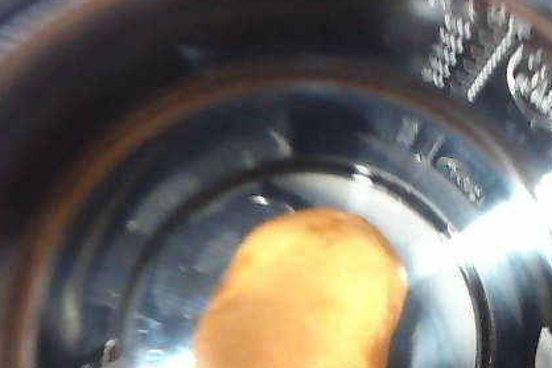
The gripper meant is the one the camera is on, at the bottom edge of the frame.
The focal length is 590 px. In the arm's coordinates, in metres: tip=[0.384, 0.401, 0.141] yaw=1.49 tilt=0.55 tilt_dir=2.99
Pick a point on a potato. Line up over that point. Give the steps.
Potato: at (292, 364)
Going straight down, the gripper lands at: (331, 357)
Error right in the image ≈ -0.010 m
Error up in the image ≈ -0.003 m
Image right, in the arm's axes = (cos(yaw), sin(yaw)) = (cos(1.49), sin(1.49)) = (0.081, 0.997)
Image up, in the arm's axes = (-sin(yaw), cos(yaw)) = (-0.997, 0.081)
Move = error right * image right + error up * image up = -0.010 * (0.081, 0.997) + (-0.003) * (-0.997, 0.081) = (0.002, -0.010) m
Goal = tip + move = (0.384, 0.401) + (0.002, -0.010) = (0.386, 0.391) m
Distance to move = sqrt(0.002^2 + (-0.010)^2) = 0.010 m
Lined up before the move (within 0.02 m)? 0.010 < 0.02, so yes
